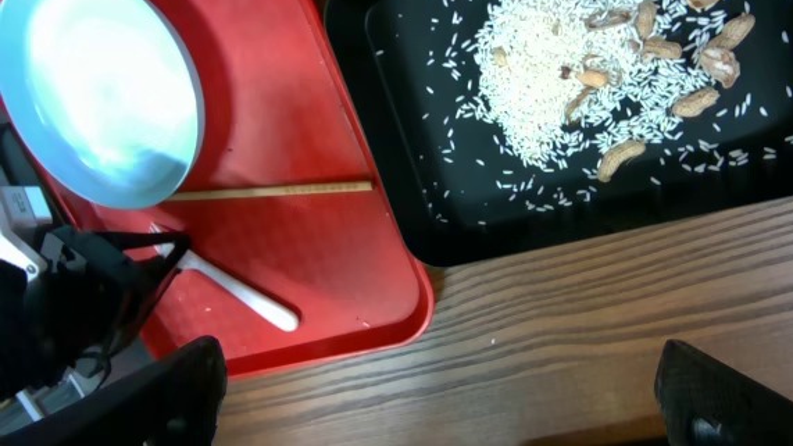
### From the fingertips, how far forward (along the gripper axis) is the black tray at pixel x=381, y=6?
~24.3 cm

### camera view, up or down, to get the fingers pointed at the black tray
Up

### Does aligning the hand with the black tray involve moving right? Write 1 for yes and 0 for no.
0

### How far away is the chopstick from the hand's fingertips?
~27.7 cm

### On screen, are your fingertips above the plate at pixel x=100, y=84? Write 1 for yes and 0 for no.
0

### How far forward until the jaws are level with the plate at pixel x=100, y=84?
~28.5 cm

